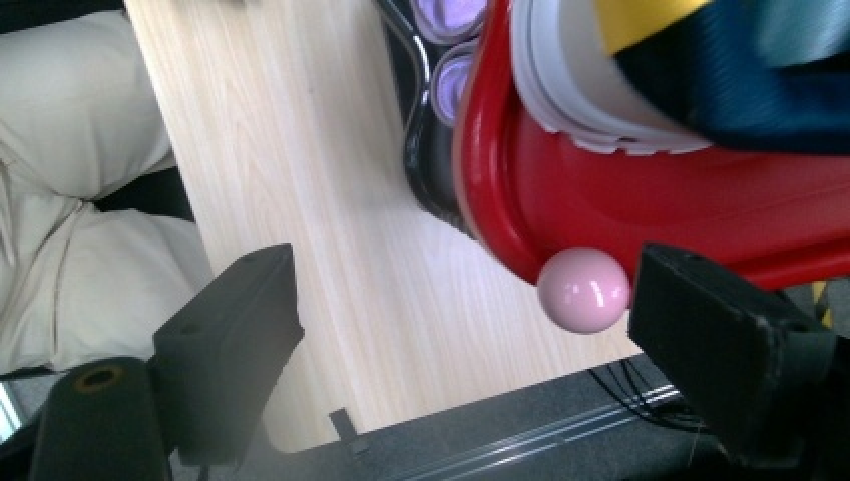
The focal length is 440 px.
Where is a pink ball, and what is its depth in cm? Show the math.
Position in the image: (582, 283)
Edges: (584, 247), (584, 331)
Size in the image = 331 - 247 = 84 px
Real size: about 2.9 cm
Distance from the camera = focal length * real size / size in the image = 440 * 2.9 / 84 = 15.2 cm
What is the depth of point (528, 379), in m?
0.536
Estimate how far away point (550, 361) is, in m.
0.535
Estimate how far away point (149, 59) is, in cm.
42.1
